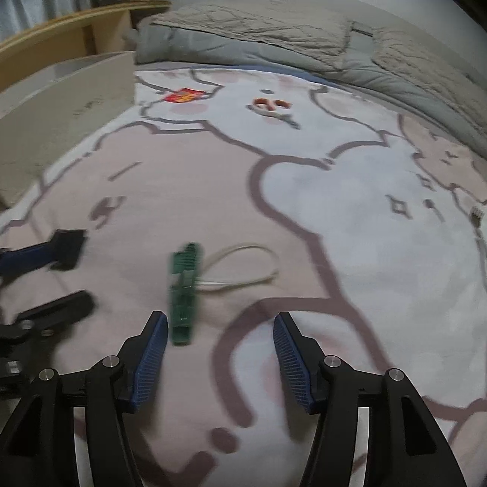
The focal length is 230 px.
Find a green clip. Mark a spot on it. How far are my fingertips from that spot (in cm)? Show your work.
Where the fingertips would meet: at (224, 321), depth ≈ 12.9 cm
Green clip: at (184, 292), depth ≈ 12.5 cm
Ahead = object depth - fingertip depth = 12.5 - 12.9 = -0.4 cm
Right of the fingertips ≈ -2.2 cm
Down from the fingertips ≈ -1.7 cm
Distance = sqrt(ahead^2 + right^2 + down^2) = sqrt((-0.4)^2 + (-2.2)^2 + (-1.7)^2) = 2.8 cm
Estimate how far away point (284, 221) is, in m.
0.155
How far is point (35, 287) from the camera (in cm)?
13.1
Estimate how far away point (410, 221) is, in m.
0.155
